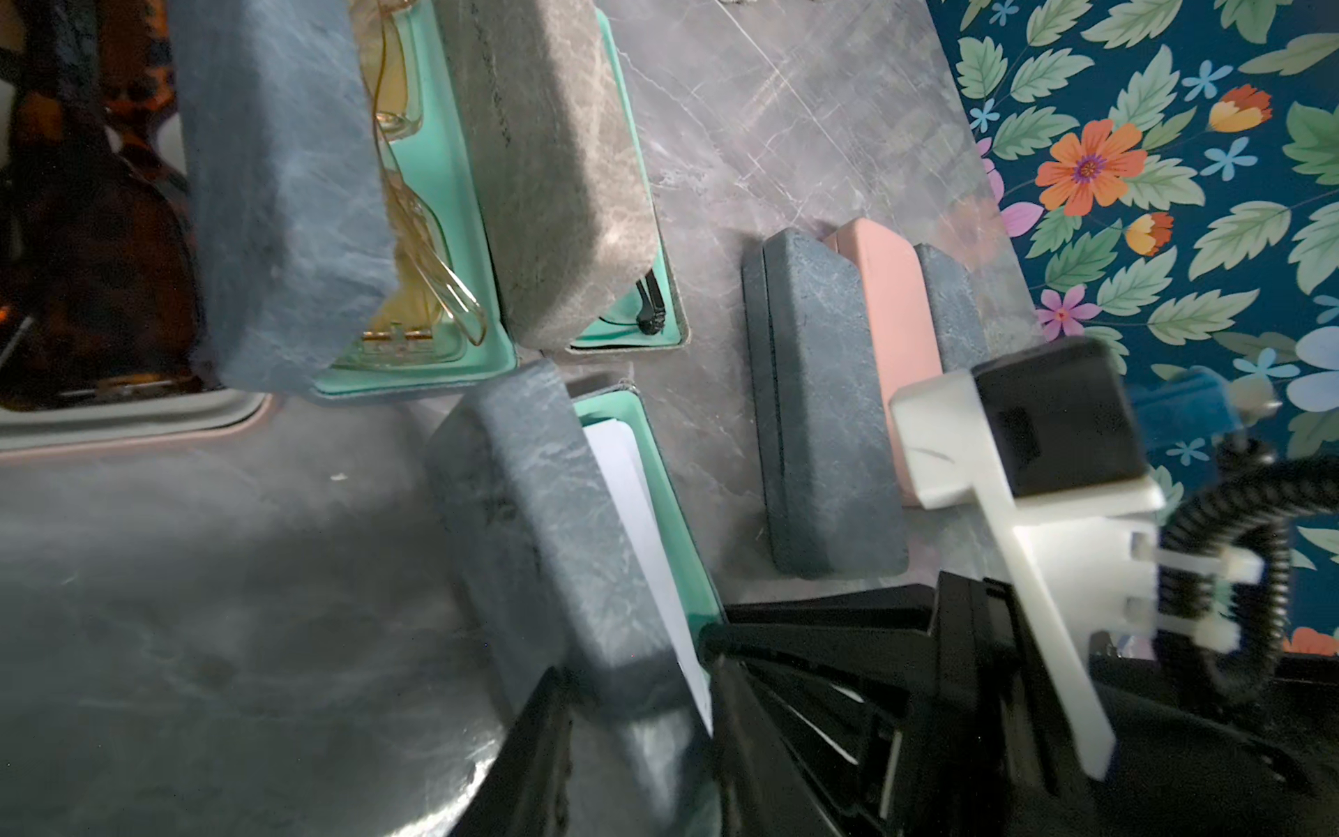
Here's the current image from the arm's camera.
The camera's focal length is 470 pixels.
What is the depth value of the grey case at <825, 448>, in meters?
0.210 m
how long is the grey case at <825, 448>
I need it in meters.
0.156 m
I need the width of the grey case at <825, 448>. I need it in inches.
2.6 in
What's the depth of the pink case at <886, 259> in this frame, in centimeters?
28.8 cm
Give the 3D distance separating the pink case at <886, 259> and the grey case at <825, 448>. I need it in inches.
5.8 in
